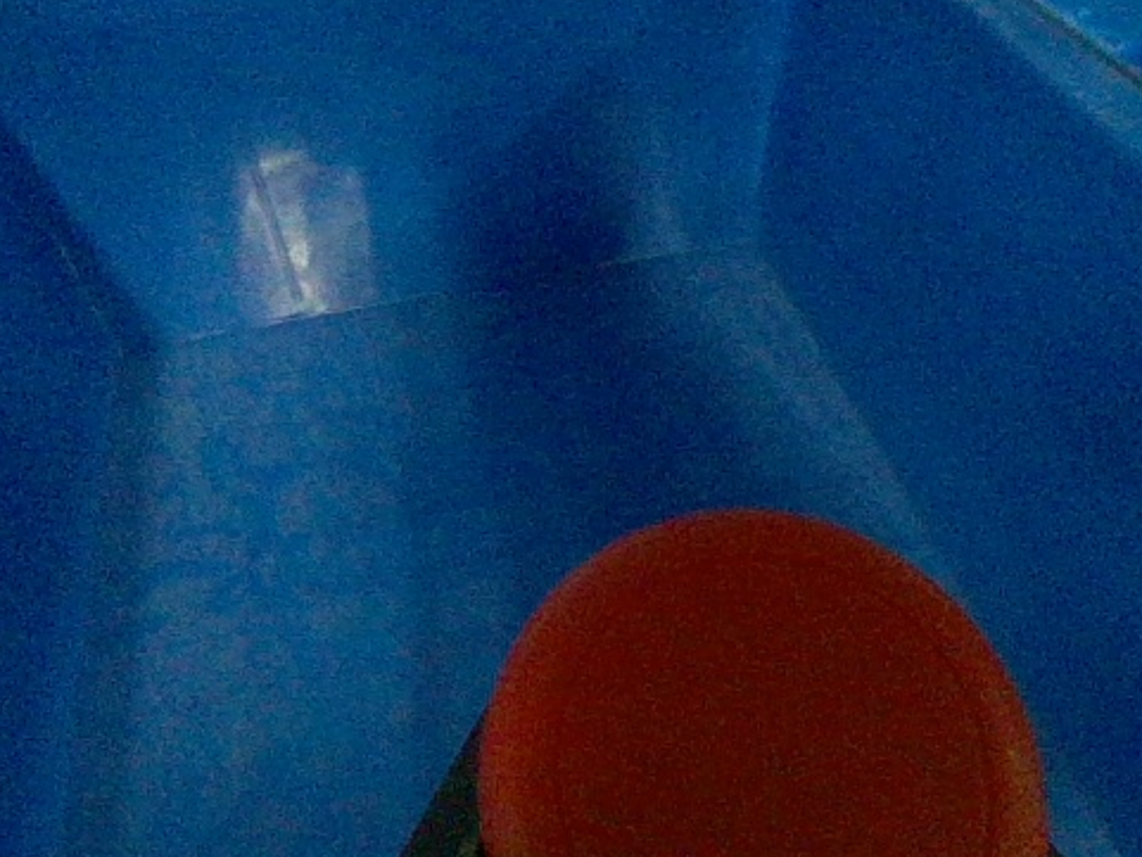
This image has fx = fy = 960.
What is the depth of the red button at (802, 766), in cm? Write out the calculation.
Actual size ≈ 4.0 cm
Endpoints: (478, 766), (1041, 766)
Size in the image = 1041 - 478 = 563 px
Depth = focal length × actual size / size in the image = 960 × 4.0 / 563 = 6.8 cm
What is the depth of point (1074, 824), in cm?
28.1
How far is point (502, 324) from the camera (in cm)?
44.4
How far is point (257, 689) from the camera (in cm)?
33.0
